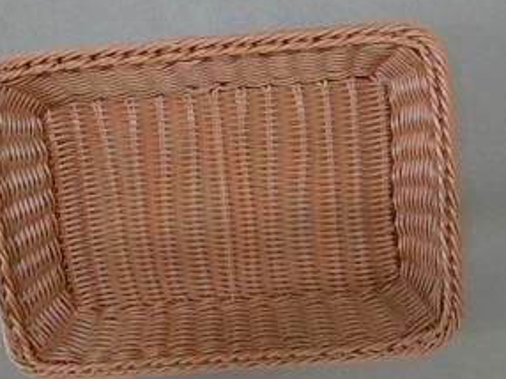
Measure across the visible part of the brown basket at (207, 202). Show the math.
Real span: about 24.0 cm
Edges: (205, 38), (230, 367)
Apparent span = sqrt((230 - 205)^2 + (367 - 38)^2) = 330 px
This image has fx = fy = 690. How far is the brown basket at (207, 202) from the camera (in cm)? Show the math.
Distance from the camera = focal length * real span / apparent span = 690 * 24.0 / 330 = 50.2 cm
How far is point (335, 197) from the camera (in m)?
0.550
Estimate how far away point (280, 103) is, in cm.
54.1
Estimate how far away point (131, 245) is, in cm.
55.7
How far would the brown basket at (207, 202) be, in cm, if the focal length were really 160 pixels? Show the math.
Distance from the camera = focal length * real span / apparent span = 160 * 24.0 / 330 = 11.6 cm
